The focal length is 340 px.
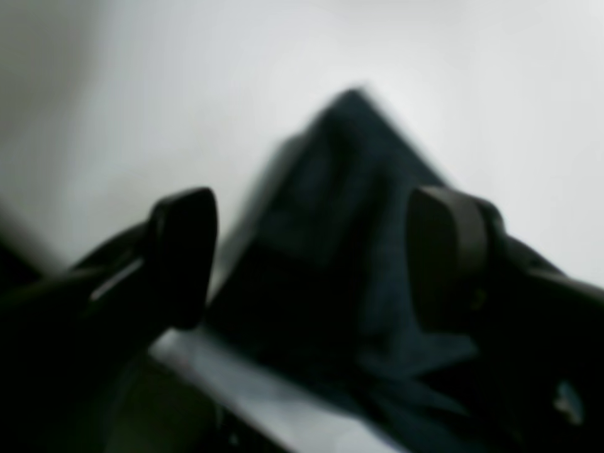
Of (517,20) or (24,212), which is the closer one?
(24,212)

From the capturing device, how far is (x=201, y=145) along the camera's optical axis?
0.551 ft

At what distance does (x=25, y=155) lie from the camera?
146mm

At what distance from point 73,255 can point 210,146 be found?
7.7 centimetres

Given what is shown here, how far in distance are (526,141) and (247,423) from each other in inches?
10.09

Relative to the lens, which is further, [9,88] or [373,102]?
[373,102]

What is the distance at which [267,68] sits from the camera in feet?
0.592

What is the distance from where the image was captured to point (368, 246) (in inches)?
7.56

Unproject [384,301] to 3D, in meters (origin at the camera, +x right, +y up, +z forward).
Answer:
(0.047, -0.043, 0.193)

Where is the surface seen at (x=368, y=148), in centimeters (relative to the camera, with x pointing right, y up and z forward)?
(3.8, 4.5, 19.6)

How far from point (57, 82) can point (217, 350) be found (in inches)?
5.45

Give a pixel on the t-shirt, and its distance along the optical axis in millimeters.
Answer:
(346, 189), 191 millimeters

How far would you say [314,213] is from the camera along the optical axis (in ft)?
0.605

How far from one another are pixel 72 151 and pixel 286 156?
9.6cm

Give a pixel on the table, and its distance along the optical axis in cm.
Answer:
(535, 126), 24.3 cm

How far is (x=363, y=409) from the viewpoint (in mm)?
185

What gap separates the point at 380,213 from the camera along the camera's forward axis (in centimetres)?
19.5

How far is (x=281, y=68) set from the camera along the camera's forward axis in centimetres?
18.3
